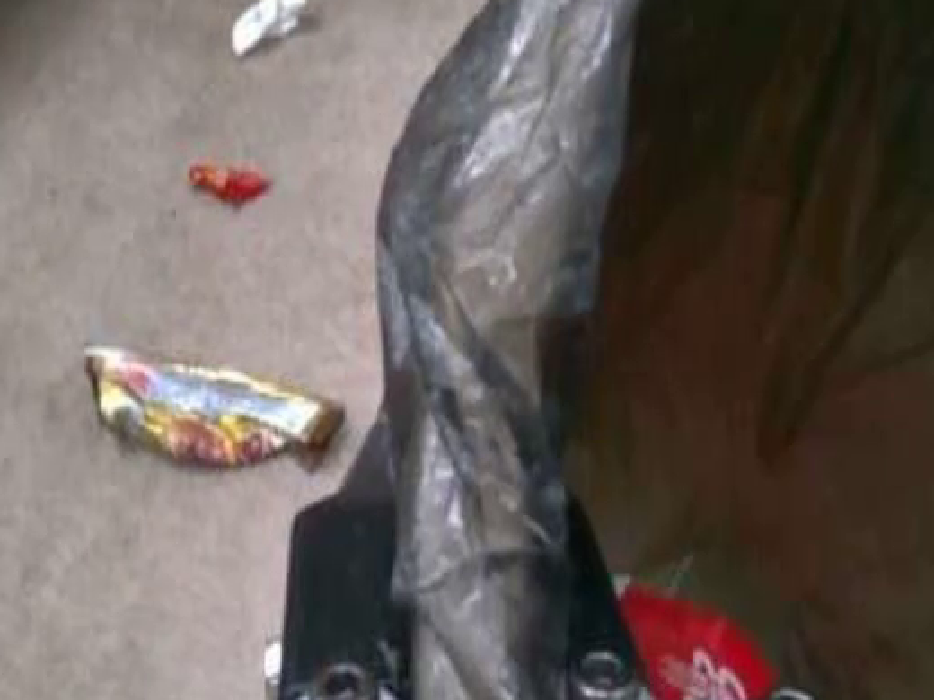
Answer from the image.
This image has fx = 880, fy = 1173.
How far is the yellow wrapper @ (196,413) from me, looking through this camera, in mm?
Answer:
Its depth is about 700 mm.
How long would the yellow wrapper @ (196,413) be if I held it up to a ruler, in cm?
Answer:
That's around 19.0 cm.
